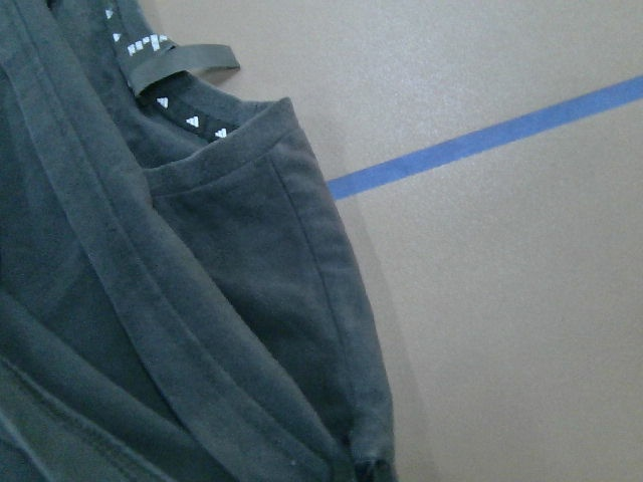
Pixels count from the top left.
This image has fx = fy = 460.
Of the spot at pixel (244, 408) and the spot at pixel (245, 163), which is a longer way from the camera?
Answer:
the spot at pixel (245, 163)
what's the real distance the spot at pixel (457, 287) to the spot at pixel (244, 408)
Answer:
approx. 90 millimeters
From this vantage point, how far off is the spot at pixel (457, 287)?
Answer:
approx. 175 millimeters
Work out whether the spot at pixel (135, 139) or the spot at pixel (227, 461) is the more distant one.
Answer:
the spot at pixel (135, 139)
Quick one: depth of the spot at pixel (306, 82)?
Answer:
approx. 221 millimeters
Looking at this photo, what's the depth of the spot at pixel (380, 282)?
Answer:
approx. 181 millimeters
